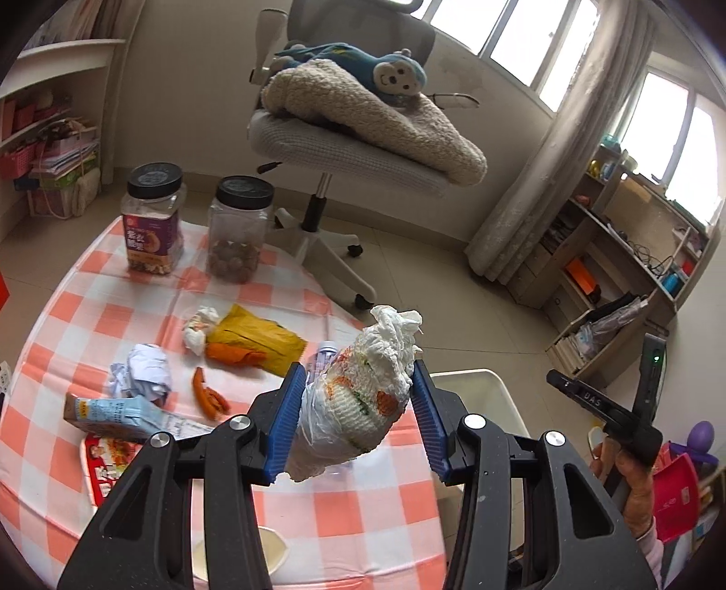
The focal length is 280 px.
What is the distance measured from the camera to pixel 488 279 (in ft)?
4.683

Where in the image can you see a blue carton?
(114, 411)

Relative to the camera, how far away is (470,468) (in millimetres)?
64

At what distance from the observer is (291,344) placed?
14.65 inches

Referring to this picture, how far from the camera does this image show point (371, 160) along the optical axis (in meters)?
0.476

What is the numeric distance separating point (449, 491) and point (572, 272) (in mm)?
1551

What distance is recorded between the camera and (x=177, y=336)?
327 millimetres

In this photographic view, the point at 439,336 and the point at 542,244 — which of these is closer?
the point at 439,336

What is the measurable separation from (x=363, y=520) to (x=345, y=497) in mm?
37

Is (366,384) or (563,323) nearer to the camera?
(366,384)

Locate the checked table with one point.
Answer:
(318, 513)

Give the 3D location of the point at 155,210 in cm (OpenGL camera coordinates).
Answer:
(-29.0, 12.9, -31.1)

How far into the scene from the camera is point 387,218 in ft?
4.627

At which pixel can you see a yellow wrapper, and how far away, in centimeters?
(254, 338), 36.0 centimeters

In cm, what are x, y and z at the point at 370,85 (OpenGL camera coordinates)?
(2.8, 45.5, -46.4)

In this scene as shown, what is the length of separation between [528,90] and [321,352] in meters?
1.622

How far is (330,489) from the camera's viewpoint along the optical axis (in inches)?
10.61

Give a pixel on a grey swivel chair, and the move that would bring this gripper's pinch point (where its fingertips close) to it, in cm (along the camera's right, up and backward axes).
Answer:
(345, 159), offset (-2.1, 28.5, -32.3)

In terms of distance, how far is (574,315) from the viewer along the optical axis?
1.406 meters

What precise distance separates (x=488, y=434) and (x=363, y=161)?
49.7 cm

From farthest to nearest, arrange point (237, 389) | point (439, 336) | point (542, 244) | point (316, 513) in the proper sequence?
point (542, 244), point (439, 336), point (237, 389), point (316, 513)
